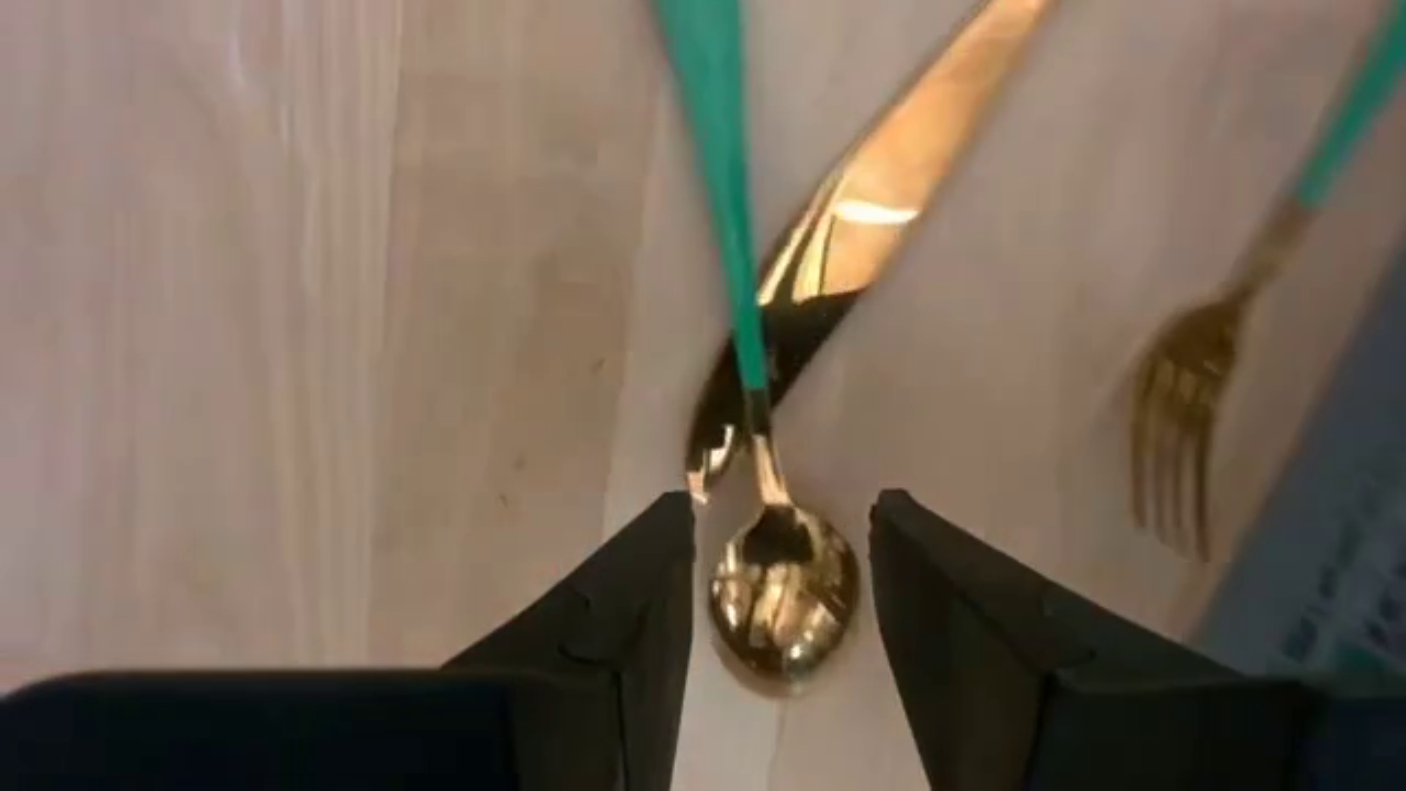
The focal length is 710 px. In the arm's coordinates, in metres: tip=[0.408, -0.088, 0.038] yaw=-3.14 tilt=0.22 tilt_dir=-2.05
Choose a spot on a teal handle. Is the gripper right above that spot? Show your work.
Teal handle: at (1369, 91)
Spot straight below the gripper: (738, 458)
Offset right in the image ~ 0.135 m
Offset up in the image ~ 0.077 m
Image right, in the arm's axes = (cos(yaw), sin(yaw)) = (cos(-3.14), sin(-3.14)) = (-1.000, -0.002)
Image up, in the arm's axes = (-sin(yaw), cos(yaw)) = (0.002, -1.000)
Move = offset right * image right + offset up * image up = 0.135 * (-1.000, -0.002) + 0.077 * (0.002, -1.000) = (-0.135, -0.077) m
Goal = tip + move = (0.408, -0.088) + (-0.135, -0.077) = (0.273, -0.165) m
Length of the move = sqrt((-0.135)**2 + (-0.077)**2) = 0.155 m
Lined up (within 0.02 m)? 0.155 >= 0.02, so no
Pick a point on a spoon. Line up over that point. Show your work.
Spoon: at (783, 589)
Spot straight below the gripper: (738, 458)
Offset right in the image ~ 0.010 m
Offset up in the image ~ -0.028 m
Image right, in the arm's axes = (cos(yaw), sin(yaw)) = (cos(-3.14), sin(-3.14)) = (-1.000, -0.002)
Image up, in the arm's axes = (-sin(yaw), cos(yaw)) = (0.002, -1.000)
Move = offset right * image right + offset up * image up = 0.010 * (-1.000, -0.002) + (-0.028) * (0.002, -1.000) = (-0.010, 0.028) m
Goal = tip + move = (0.408, -0.088) + (-0.010, 0.028) = (0.398, -0.060) m
Length of the move = sqrt((-0.010)**2 + 0.028**2) = 0.030 m
Lined up before the move (within 0.02 m)? 0.030 >= 0.02, so no
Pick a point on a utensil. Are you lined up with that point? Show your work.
Utensil: at (1189, 361)
Spot straight below the gripper: (738, 458)
Offset right in the image ~ 0.102 m
Offset up in the image ~ 0.019 m
Image right, in the arm's axes = (cos(yaw), sin(yaw)) = (cos(-3.14), sin(-3.14)) = (-1.000, -0.002)
Image up, in the arm's axes = (-sin(yaw), cos(yaw)) = (0.002, -1.000)
Move = offset right * image right + offset up * image up = 0.102 * (-1.000, -0.002) + 0.019 * (0.002, -1.000) = (-0.102, -0.019) m
Goal = tip + move = (0.408, -0.088) + (-0.102, -0.019) = (0.306, -0.107) m
Length of the move = sqrt((-0.102)**2 + (-0.019)**2) = 0.104 m
Lined up (within 0.02 m)? 0.104 >= 0.02, so no
